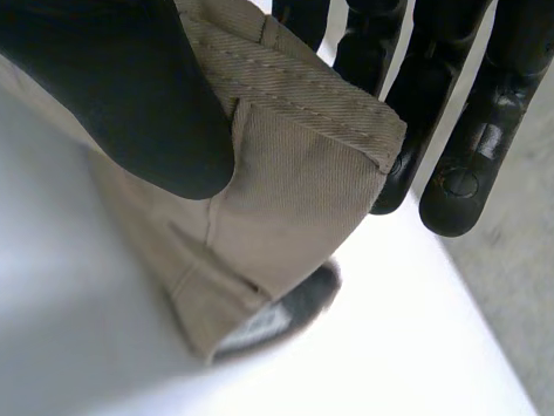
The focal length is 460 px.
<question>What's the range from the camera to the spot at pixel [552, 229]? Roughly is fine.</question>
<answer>59 cm</answer>
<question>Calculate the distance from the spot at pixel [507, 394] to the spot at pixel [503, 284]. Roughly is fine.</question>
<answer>15 cm</answer>
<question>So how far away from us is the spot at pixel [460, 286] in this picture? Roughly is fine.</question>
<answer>65 cm</answer>
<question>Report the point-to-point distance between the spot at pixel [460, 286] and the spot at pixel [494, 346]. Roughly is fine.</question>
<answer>10 cm</answer>
